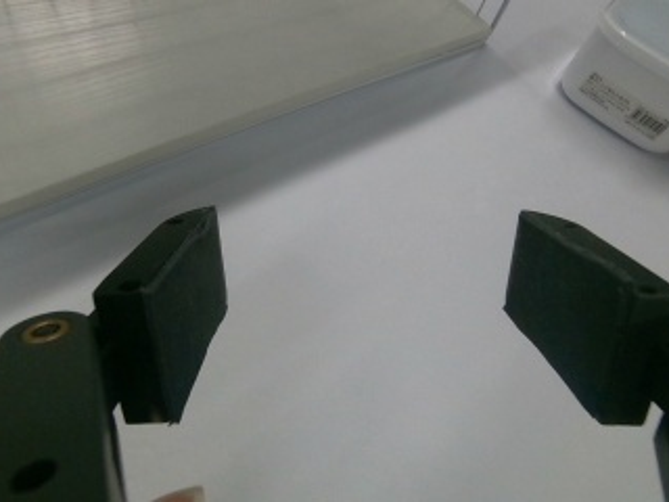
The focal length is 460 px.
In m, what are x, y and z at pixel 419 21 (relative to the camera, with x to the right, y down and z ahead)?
(0.067, -0.181, 0.358)

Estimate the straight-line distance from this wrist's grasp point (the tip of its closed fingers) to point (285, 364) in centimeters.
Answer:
11.5

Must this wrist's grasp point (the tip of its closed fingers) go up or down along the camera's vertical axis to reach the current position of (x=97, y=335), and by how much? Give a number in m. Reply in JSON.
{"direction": "down", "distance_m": 0.018}

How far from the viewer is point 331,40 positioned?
0.321 metres

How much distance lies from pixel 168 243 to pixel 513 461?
18.9cm

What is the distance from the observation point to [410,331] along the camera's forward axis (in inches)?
8.98

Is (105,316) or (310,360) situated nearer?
(105,316)

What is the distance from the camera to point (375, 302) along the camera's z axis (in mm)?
233

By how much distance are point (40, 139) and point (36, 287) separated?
8.0 centimetres

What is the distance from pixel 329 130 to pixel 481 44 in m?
0.184

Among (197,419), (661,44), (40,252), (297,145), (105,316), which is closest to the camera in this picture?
(105,316)

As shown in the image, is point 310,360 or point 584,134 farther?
point 584,134

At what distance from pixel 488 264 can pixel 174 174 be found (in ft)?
0.601

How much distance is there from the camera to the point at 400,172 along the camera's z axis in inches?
11.24

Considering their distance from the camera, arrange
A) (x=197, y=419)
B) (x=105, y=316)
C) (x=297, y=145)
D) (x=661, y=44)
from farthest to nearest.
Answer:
(x=661, y=44)
(x=297, y=145)
(x=197, y=419)
(x=105, y=316)

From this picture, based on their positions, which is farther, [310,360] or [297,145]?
[297,145]

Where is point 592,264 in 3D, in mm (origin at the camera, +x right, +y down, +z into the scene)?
(47, 2, 82)

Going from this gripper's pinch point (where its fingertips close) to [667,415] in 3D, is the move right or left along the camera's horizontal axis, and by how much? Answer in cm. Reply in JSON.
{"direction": "right", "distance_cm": 4.9}

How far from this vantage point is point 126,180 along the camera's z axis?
0.781 ft

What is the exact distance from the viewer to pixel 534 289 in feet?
0.326

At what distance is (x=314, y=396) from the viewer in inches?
7.88

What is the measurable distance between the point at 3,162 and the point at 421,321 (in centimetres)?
21.8

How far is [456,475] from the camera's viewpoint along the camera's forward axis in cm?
19.6

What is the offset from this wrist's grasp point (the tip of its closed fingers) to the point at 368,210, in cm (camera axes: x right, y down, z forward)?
(1.5, -1.9, 15.6)

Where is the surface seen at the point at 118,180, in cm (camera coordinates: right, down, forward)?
(-11.3, -3.7, 23.7)

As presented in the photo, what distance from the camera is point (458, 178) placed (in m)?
0.294

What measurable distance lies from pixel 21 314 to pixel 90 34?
17.9 centimetres
